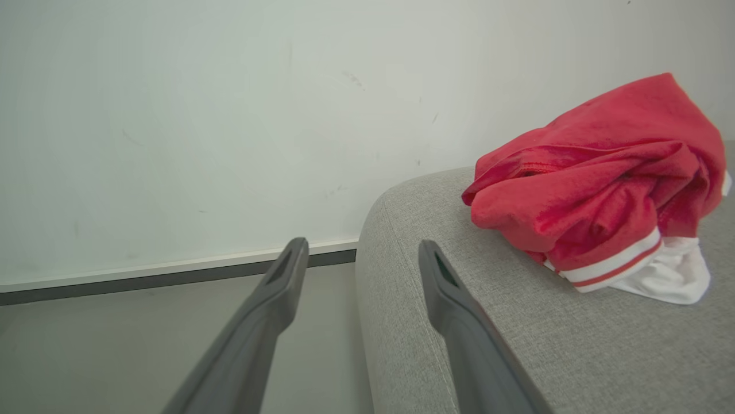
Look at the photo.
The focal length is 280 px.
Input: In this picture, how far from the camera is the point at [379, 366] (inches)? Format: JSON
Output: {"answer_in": 9.4}
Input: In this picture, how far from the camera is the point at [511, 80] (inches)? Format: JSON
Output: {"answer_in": 21.1}
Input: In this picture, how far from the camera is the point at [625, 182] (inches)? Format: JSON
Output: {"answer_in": 5.7}
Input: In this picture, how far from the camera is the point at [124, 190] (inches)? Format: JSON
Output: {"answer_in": 21.8}
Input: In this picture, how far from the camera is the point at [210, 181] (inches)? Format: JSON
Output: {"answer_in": 22.4}
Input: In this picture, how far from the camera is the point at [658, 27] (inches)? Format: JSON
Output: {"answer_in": 19.9}
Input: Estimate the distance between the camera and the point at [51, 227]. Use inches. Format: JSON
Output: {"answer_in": 22.4}
